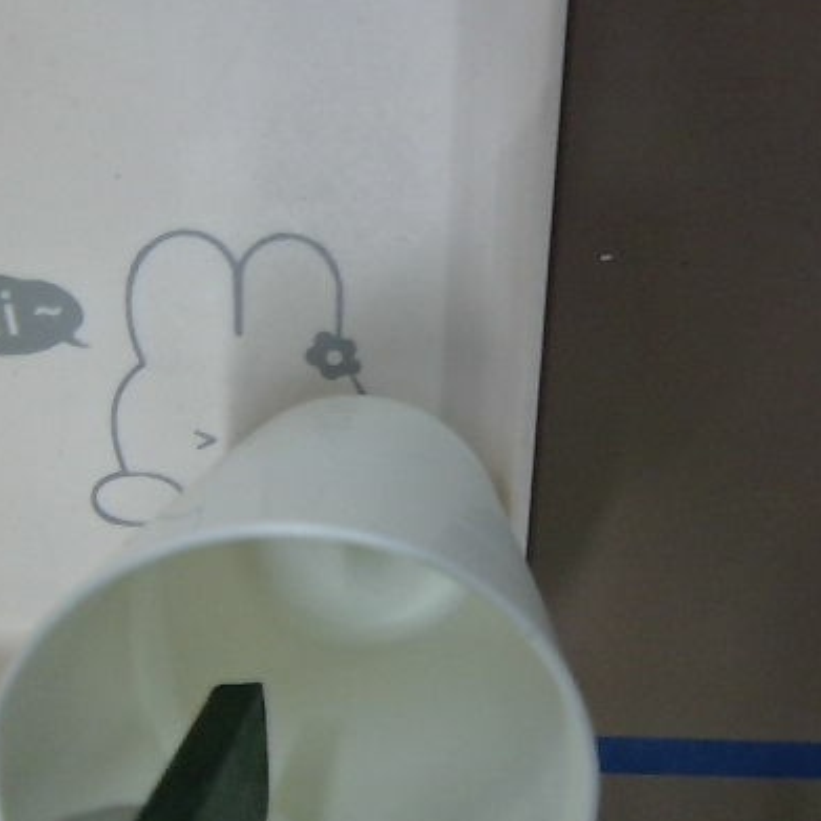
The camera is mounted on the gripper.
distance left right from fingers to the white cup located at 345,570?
To line the gripper up with the white cup located at 345,570, it needs to move 4.5 centimeters to the left.

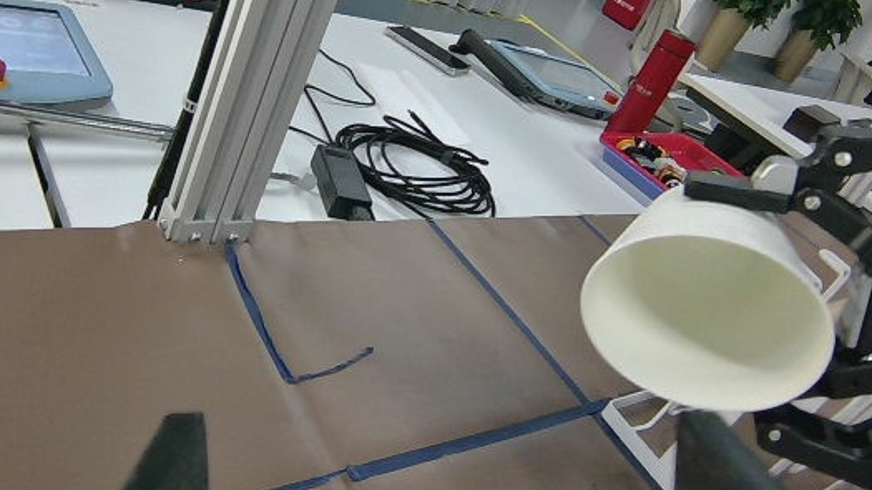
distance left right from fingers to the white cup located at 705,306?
To line the gripper up with the white cup located at 705,306, it needs to move 13.4 centimeters to the right.

